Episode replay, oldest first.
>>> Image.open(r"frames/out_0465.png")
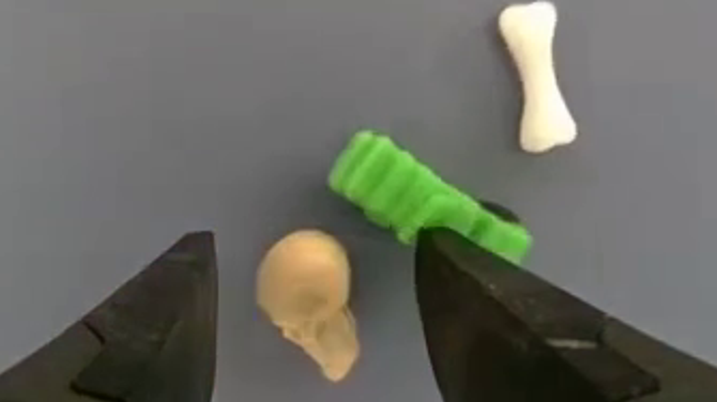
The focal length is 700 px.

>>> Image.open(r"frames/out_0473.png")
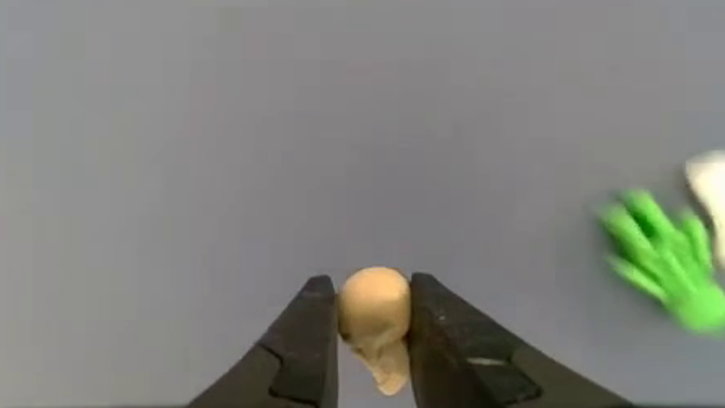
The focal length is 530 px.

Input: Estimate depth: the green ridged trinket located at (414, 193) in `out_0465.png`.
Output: 11.3cm
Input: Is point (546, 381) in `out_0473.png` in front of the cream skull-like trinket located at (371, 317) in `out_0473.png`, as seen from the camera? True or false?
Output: true
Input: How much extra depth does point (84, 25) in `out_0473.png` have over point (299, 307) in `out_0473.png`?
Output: 3.1cm
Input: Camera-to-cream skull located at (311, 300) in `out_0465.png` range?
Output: 11.2cm
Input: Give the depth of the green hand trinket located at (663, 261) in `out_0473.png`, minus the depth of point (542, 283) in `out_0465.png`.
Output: 3.3cm
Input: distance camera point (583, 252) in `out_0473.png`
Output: 13.2cm
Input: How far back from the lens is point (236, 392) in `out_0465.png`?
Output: 12.3cm
